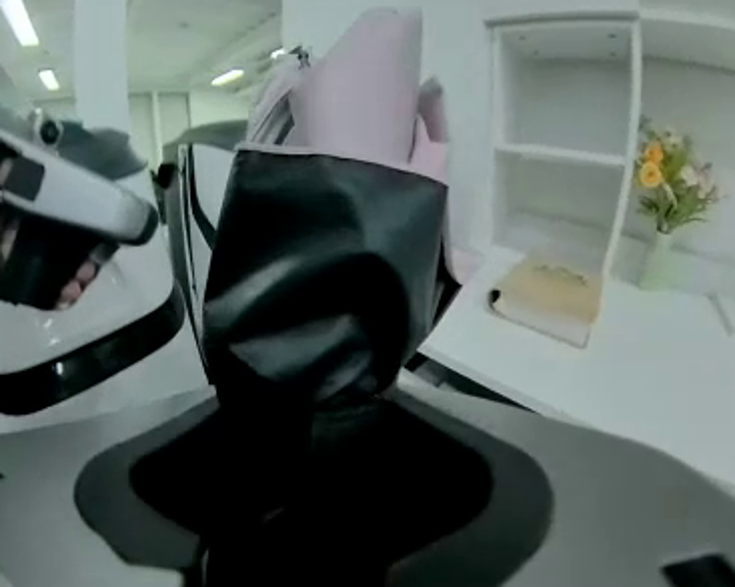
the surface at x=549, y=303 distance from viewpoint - 456 millimeters.
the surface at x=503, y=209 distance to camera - 773 millimeters.
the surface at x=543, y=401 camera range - 345 millimeters.
